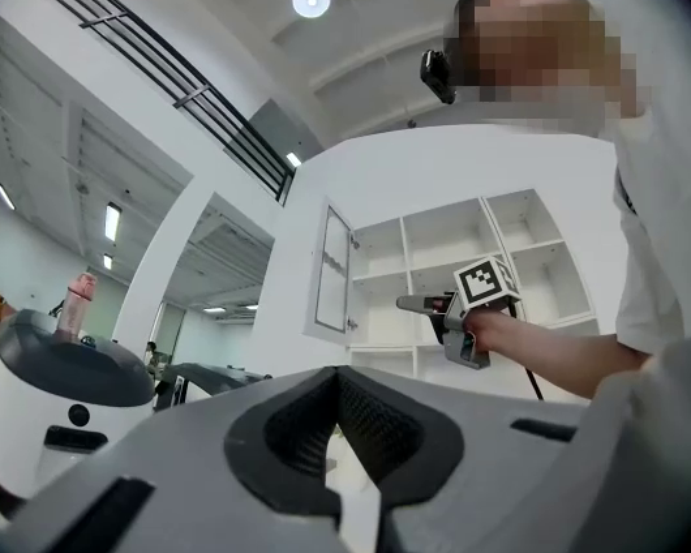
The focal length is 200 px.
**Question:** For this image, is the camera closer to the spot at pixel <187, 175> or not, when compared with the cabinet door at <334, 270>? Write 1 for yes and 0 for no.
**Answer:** 0

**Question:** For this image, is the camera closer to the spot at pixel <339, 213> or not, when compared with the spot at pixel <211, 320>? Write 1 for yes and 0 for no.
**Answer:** 1

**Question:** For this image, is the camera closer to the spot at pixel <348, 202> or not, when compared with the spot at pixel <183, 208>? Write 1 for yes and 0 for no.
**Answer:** 0

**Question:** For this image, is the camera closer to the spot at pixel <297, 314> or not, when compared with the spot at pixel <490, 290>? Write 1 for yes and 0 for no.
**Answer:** 0

